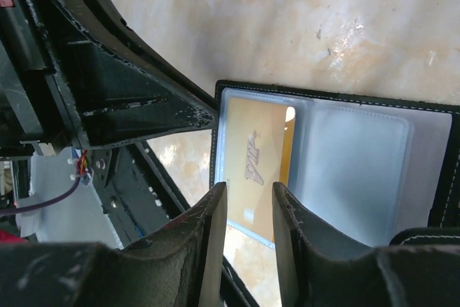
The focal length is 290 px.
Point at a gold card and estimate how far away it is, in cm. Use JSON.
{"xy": [260, 122], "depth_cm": 17.8}
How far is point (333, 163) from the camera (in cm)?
14.8
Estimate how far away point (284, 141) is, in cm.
16.7
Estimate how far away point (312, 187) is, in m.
0.158
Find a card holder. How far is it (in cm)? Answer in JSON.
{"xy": [381, 149], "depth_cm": 13.2}
